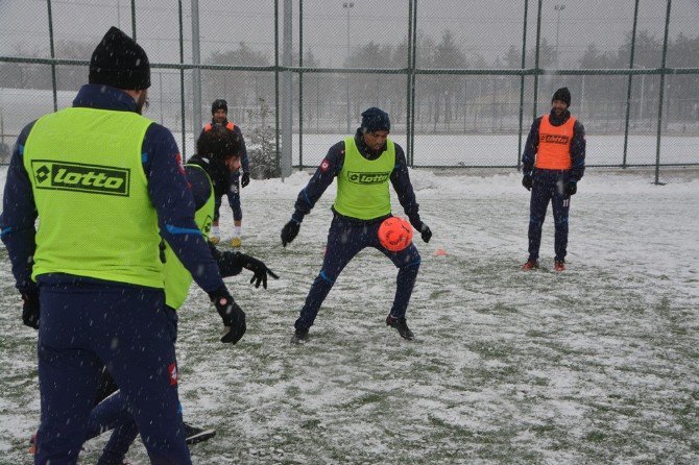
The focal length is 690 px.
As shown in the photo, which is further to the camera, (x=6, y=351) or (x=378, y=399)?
(x=6, y=351)

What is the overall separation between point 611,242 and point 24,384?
27.8ft

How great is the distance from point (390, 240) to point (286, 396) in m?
1.61

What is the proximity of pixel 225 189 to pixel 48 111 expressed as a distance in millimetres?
16945

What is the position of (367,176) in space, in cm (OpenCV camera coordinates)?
(15, -46, 572)

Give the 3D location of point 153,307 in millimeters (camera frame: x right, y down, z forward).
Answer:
(-733, 280, 2576)

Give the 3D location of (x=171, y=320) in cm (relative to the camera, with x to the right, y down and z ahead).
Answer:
(-77, 38, 296)

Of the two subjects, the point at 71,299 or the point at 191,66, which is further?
the point at 191,66

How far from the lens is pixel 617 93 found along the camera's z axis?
2080 cm

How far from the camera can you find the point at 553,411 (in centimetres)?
448

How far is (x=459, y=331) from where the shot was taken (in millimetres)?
6172

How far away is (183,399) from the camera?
181 inches

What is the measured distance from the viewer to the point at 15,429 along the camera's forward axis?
4102 millimetres

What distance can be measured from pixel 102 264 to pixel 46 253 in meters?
0.25

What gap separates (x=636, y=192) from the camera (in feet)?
53.8

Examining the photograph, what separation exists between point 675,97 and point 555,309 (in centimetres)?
1809

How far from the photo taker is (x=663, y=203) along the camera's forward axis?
14703mm

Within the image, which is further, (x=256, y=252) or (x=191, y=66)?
(x=191, y=66)

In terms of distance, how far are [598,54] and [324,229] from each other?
11.2 metres

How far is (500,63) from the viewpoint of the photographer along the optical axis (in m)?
17.8

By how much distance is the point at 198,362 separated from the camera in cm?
531

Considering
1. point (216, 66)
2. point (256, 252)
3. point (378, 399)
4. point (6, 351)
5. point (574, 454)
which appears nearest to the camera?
point (574, 454)

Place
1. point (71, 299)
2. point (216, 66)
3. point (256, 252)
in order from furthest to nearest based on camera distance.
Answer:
point (216, 66) → point (256, 252) → point (71, 299)
